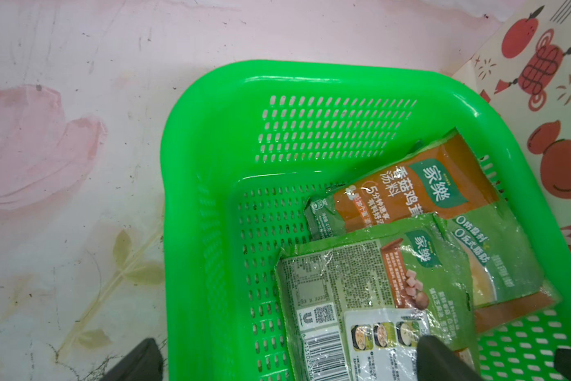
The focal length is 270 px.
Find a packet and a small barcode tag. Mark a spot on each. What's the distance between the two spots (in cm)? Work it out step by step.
Packet: at (374, 287), depth ≈ 21.5 cm
Small barcode tag: at (325, 357), depth ≈ 20.4 cm
Offset across the image ≈ 6.0 cm
Depth offset = 21.5 - 20.4 = 1.1 cm
Total distance = √(offset across the image² + depth offset²) = √(6.0² + 1.1²) = 6.1 cm
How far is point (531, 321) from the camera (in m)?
0.205
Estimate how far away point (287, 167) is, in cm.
25.6
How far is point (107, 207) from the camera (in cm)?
21.7
